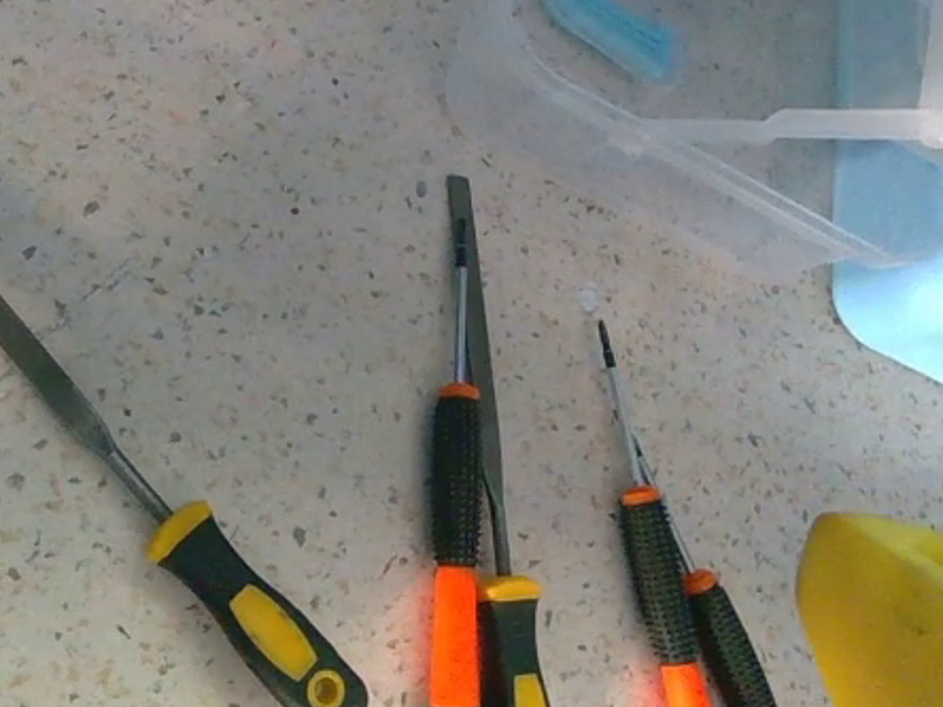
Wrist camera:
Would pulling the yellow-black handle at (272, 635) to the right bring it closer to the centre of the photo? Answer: Yes
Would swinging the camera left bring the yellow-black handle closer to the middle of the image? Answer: Yes
